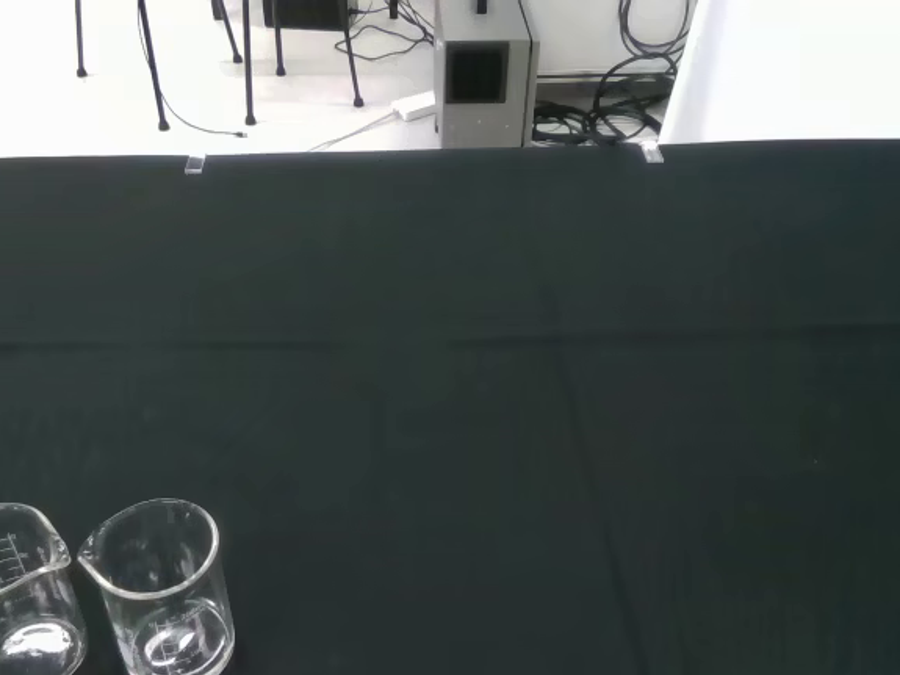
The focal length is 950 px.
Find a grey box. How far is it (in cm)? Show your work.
Location: (481, 72)
Opposite edges: (435, 74), (537, 74)
Span in pixels = 537 − 435 = 102 px
True span ≈ 23.1 cm
Depth = focal length × true span / span in pixels = 950 × 23.1 / 102 = 215.1 cm
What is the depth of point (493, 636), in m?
0.582
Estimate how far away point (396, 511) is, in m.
0.657
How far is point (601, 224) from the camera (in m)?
0.942
